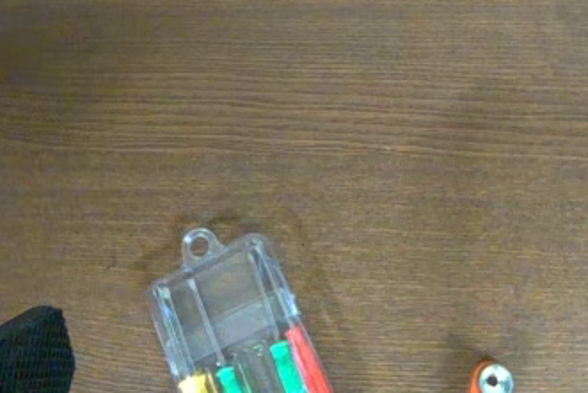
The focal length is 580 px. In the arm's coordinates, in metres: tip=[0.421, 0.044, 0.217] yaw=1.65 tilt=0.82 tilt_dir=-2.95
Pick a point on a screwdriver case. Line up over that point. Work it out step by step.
Screwdriver case: pixel (247, 372)
Where the gripper would land: (389, 347)
Gap right in the picture ≈ -0.073 m
Gap up in the picture ≈ -0.013 m
Picture right, in the arm's axes = (cos(yaw), sin(yaw)) = (cos(1.65), sin(1.65)) = (-0.079, 0.997)
Picture up, in the arm's axes = (-sin(yaw), cos(yaw)) = (-0.997, -0.079)
Move = gap right × picture right + gap up × picture up = -0.073 × (-0.079, 0.997) + (-0.013) × (-0.997, -0.079) = (0.019, -0.072) m
New position = tip + move = (0.421, 0.044) + (0.019, -0.072) = (0.440, -0.028) m
Distance to move = √(0.019² + (-0.072)²) = 0.074 m
Lined up to begin with (within 0.02 m)? 0.074 ≥ 0.02, so no
